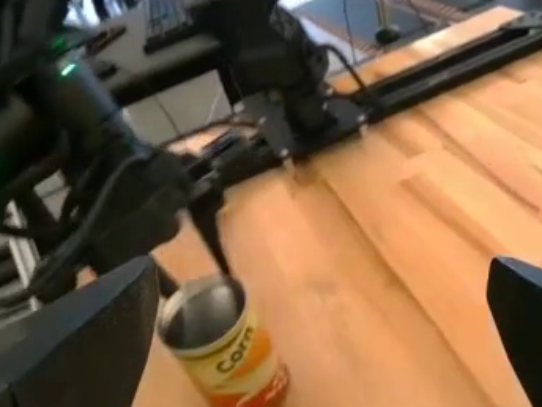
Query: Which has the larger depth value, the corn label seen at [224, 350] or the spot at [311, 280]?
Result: The spot at [311, 280]
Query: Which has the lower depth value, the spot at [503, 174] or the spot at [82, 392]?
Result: The spot at [82, 392]
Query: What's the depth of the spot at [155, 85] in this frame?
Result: 96.8cm
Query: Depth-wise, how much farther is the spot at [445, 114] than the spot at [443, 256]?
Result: 17.8cm
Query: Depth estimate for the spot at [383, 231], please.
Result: 50.8cm
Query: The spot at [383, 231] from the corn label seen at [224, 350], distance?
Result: 23.1cm
